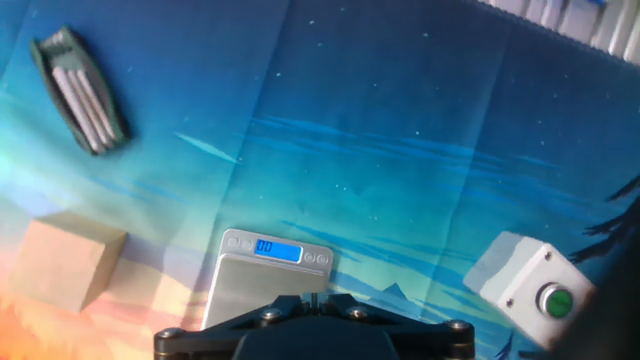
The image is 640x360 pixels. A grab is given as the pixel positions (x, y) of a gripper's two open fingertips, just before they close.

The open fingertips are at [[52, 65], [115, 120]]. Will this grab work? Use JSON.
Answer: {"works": false, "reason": "too_narrow"}

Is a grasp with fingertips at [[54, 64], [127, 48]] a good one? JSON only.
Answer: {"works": false, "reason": "finger_hits_object"}

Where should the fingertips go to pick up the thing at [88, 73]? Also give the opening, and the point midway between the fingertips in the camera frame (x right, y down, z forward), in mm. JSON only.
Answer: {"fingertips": [[46, 110], [121, 76]], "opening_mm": 69, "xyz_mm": [-208, -72, 396]}

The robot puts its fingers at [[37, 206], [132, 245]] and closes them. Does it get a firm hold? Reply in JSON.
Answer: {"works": true}

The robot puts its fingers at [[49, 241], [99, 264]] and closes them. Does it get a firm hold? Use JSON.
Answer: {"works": false, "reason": "too_narrow"}

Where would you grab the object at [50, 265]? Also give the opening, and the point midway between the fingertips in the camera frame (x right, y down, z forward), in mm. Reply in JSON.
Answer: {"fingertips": [[19, 236], [127, 269]], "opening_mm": 89, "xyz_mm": [-207, 64, 378]}

